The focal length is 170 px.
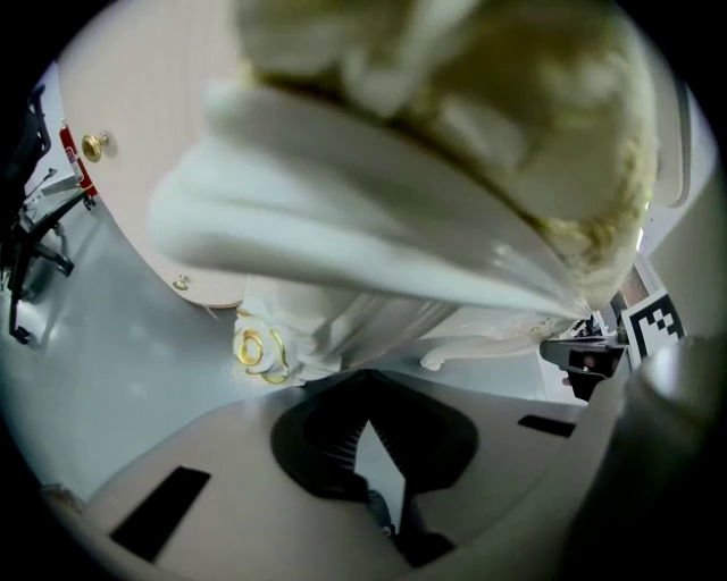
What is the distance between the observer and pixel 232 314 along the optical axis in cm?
31.0

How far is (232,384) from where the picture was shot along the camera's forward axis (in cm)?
24.4

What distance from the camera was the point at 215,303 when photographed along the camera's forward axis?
301 mm

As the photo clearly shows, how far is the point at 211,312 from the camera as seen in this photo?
29.6cm
